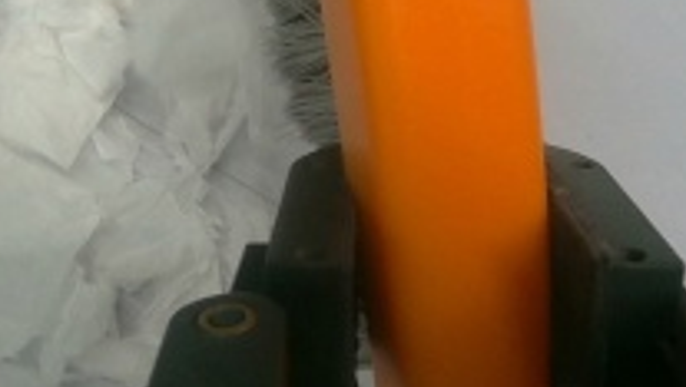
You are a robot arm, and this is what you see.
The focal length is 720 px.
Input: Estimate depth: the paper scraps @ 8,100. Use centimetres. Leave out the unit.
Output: 19.5
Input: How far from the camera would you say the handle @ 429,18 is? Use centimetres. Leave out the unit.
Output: 7.9
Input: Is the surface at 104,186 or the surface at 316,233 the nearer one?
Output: surface at 316,233
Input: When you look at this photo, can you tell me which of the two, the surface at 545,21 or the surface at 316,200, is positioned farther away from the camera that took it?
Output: surface at 545,21
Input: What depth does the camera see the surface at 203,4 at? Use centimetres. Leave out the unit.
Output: 19.8
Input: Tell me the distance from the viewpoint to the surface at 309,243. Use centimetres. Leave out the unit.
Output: 8.0
